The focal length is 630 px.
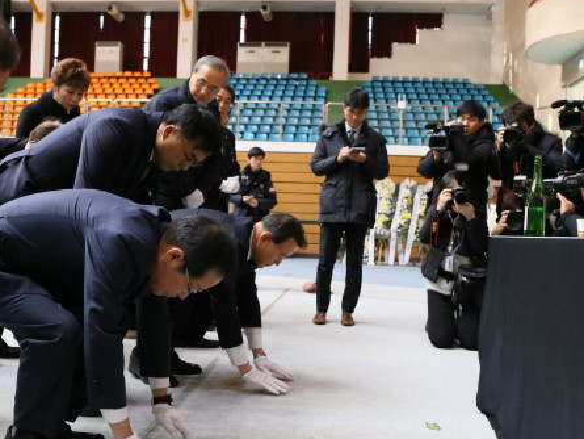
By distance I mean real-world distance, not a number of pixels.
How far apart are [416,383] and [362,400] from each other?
1.23 ft

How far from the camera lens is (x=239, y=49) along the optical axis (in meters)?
15.1

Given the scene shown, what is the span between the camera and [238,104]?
12.1 m

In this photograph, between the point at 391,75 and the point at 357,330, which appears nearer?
the point at 357,330

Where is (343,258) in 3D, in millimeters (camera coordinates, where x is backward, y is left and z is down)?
(-9362, -759, 577)

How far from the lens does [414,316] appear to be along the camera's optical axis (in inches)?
172

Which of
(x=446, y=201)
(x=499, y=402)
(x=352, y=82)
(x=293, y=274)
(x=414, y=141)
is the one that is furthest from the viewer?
(x=352, y=82)

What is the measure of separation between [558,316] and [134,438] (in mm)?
980

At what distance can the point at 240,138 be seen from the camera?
11.3 meters

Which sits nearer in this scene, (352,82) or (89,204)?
(89,204)

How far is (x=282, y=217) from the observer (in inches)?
90.6

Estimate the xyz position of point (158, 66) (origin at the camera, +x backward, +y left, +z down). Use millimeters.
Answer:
(-16115, 3445, -3929)

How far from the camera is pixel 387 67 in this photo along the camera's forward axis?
1514 cm

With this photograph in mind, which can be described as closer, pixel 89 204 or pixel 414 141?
pixel 89 204

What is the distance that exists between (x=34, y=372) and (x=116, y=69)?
1538 cm

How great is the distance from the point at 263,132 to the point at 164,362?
1002cm

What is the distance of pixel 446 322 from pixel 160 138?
2.01 meters

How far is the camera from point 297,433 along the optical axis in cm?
186

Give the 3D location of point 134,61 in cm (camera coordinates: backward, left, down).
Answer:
(-1616, 407, -408)

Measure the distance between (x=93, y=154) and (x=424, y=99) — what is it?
1183cm

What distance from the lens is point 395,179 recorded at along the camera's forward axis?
10540 mm

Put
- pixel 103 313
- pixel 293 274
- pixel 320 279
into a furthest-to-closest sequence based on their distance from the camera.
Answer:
pixel 293 274
pixel 320 279
pixel 103 313

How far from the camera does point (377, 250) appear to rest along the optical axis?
33.6 feet
